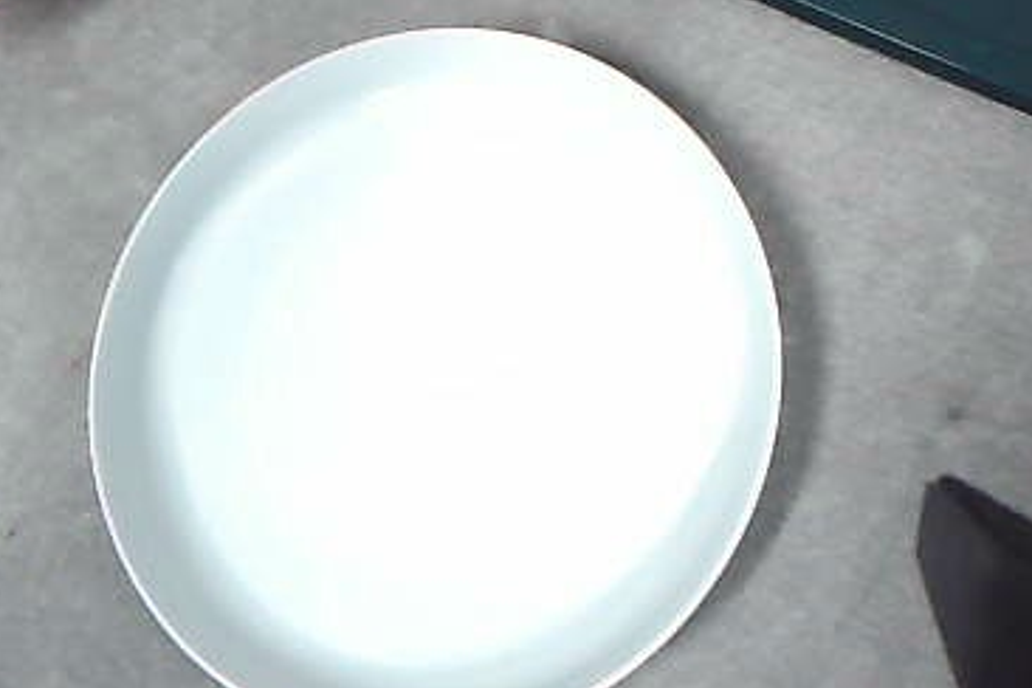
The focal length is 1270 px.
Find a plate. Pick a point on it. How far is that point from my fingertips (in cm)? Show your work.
Where the fingertips would meet: at (461, 521), depth ≈ 12.3 cm
Plate: at (438, 353), depth ≈ 34.1 cm
Forward = object depth - fingertip depth = 34.1 - 12.3 = 21.8 cm
Right of the fingertips ≈ -0.4 cm
Down from the fingertips ≈ 0.7 cm
Distance = √(forward² + right² + down²) = √(21.8² + (-0.4)² + 0.7²) = 21.8 cm
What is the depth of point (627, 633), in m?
0.299
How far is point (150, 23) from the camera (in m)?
0.405
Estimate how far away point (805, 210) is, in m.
0.330
